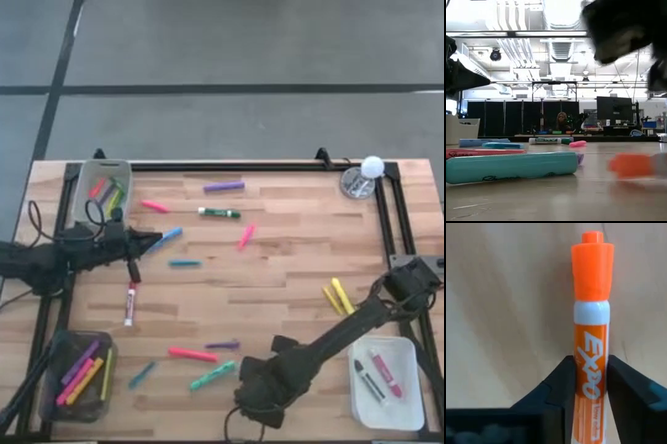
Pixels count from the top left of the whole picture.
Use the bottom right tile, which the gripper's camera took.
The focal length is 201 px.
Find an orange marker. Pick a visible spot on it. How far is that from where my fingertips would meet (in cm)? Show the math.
Where the fingertips would meet: pixel (594, 366), depth ≈ 10.9 cm
Orange marker: pixel (592, 320), depth ≈ 8.8 cm
Ahead = object depth - fingertip depth = 8.8 - 10.9 = -2.1 cm
Right of the fingertips ≈ -0.3 cm
Down from the fingertips ≈ -2.3 cm
Distance = √(ahead² + right² + down²) = √((-2.1)² + (-0.3)² + (-2.3)²) = 3.1 cm
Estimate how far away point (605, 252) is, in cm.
8.3
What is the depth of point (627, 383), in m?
0.075
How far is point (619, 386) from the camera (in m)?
0.083
